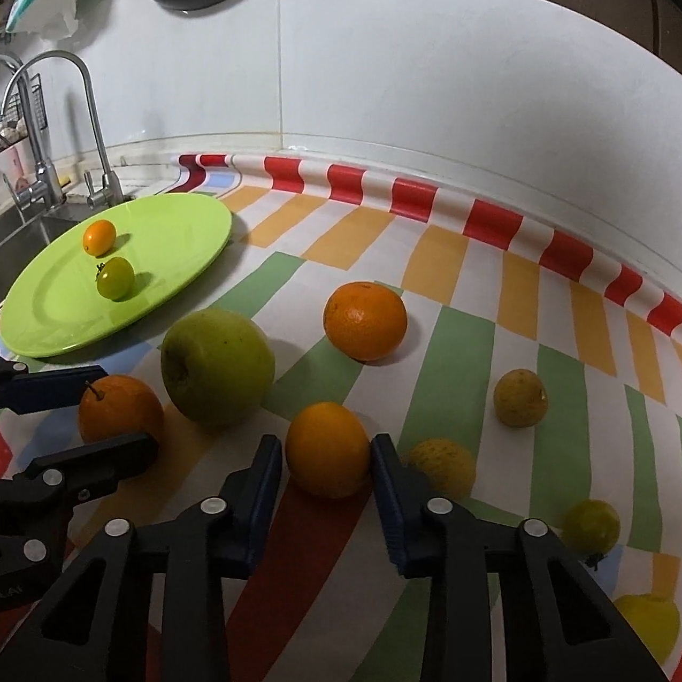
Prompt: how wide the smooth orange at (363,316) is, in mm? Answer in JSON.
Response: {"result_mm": 40}

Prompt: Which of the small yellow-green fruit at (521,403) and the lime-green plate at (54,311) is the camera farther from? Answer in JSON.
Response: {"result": "lime-green plate"}

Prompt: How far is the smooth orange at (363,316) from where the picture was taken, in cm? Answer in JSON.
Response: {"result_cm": 14.8}

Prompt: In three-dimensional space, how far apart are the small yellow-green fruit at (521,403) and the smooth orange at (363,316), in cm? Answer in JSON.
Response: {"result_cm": 8.4}

